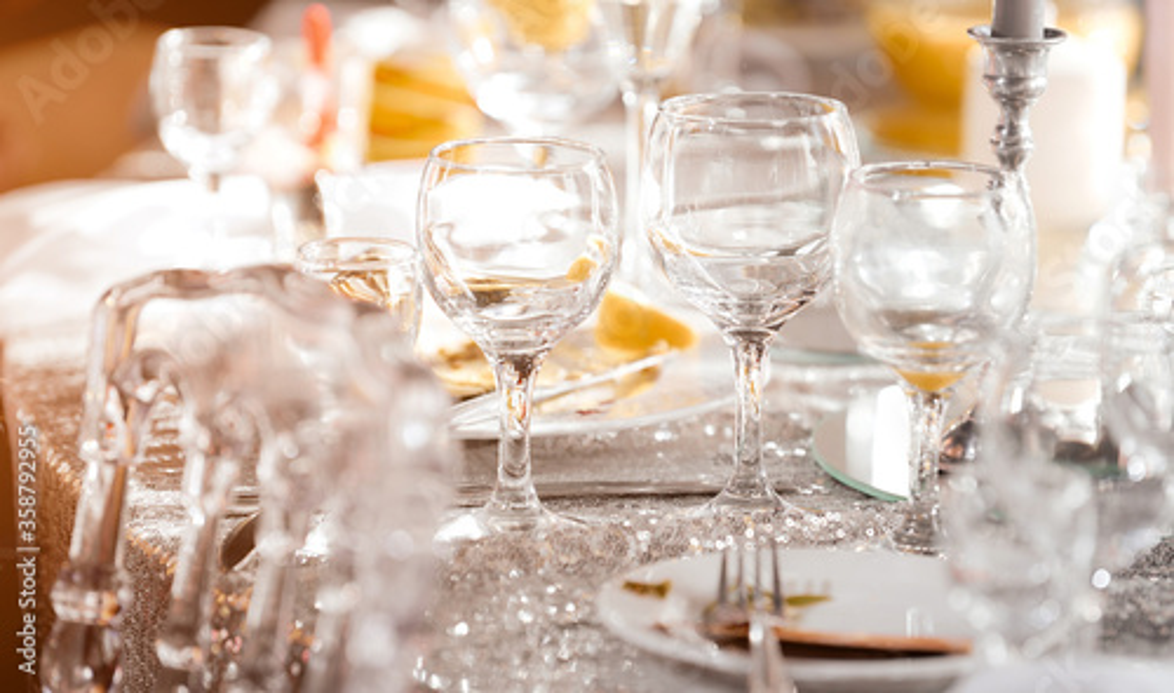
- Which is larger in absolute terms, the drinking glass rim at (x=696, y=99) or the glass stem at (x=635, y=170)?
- The glass stem.
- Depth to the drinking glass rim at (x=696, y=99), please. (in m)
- 1.085m.
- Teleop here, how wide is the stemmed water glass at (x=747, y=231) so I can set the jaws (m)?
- 0.068m.
